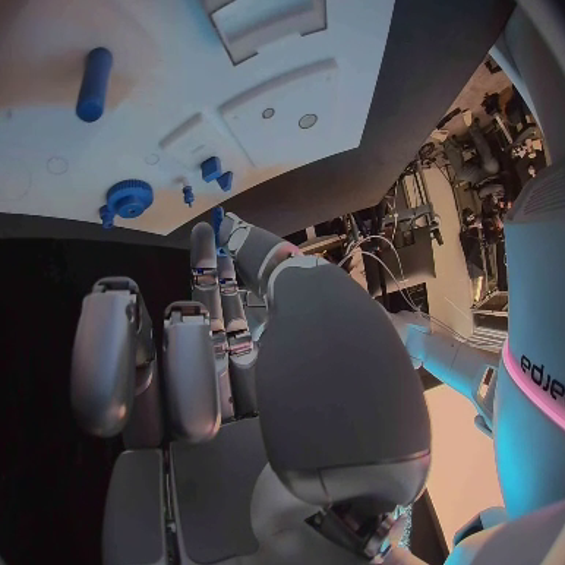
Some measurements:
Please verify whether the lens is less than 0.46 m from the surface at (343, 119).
Yes
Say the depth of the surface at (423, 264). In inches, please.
Approximately 51.7 in
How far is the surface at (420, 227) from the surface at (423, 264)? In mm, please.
Approximately 228 mm
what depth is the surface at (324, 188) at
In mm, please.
Approximately 426 mm
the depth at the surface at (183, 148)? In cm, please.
Approximately 17.4 cm
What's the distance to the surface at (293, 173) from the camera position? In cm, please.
Approximately 32.6 cm
